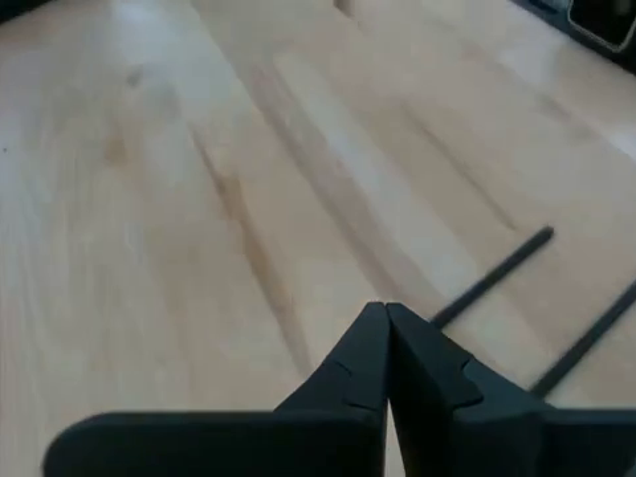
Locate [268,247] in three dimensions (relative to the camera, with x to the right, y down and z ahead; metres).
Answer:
(-0.026, 0.005, 0.228)

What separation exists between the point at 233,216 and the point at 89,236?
0.094 meters

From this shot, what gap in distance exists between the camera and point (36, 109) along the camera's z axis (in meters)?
0.365

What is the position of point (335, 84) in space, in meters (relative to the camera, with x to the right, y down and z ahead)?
(0.012, -0.103, 0.286)

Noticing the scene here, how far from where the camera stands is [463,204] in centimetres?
21.1

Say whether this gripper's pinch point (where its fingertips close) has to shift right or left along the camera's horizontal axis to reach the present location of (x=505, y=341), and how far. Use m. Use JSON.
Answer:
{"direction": "right", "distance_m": 0.061}

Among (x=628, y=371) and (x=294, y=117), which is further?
(x=294, y=117)

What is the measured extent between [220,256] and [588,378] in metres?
0.178

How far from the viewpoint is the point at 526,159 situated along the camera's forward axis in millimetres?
216

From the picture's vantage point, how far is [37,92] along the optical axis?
1.250 ft

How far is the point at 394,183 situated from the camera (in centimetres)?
22.9

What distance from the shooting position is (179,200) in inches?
10.38

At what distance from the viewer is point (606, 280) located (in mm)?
173

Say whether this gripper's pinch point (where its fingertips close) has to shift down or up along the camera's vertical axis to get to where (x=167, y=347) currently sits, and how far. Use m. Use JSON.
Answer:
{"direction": "down", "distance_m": 0.033}

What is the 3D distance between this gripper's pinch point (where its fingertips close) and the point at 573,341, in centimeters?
10.4

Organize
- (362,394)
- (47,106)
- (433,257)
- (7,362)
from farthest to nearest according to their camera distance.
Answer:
1. (47,106)
2. (7,362)
3. (433,257)
4. (362,394)

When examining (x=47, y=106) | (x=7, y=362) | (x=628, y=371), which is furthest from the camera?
(x=47, y=106)

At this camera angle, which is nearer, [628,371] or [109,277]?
[628,371]

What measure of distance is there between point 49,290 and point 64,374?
57mm

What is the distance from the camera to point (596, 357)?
6.25 inches

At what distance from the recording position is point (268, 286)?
21.4cm

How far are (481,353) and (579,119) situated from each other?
0.141 metres

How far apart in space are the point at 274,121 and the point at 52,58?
266mm

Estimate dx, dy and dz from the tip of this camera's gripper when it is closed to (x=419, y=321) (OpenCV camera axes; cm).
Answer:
(0.6, -0.2, -1.7)

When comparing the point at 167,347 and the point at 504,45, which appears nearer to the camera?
the point at 167,347

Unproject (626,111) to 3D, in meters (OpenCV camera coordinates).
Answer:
(0.161, -0.066, 0.215)

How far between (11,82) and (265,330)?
37.2 centimetres
